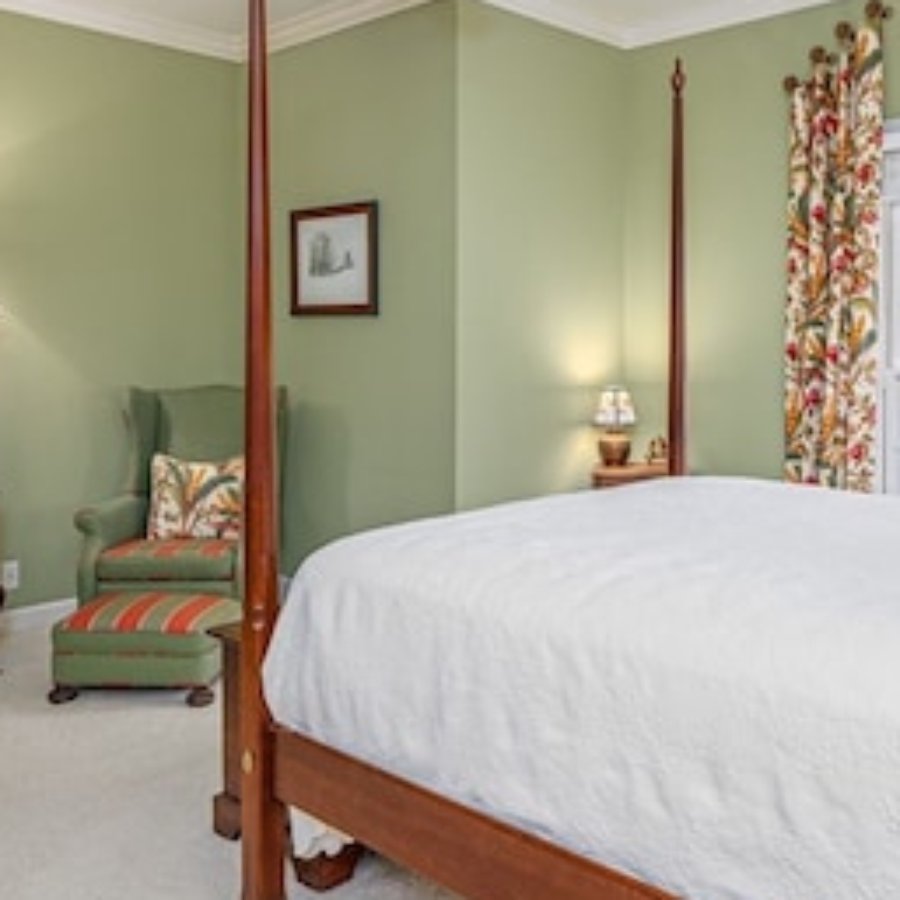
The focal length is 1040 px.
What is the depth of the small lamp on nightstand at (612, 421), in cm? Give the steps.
Edges: (614, 385), (614, 469)
Physical size ≈ 38.5 cm
Size in pixels = 469 - 385 = 84 px
Distance = focal length × physical size / size in pixels = 1040 × 38.5 / 84 = 476.7 cm
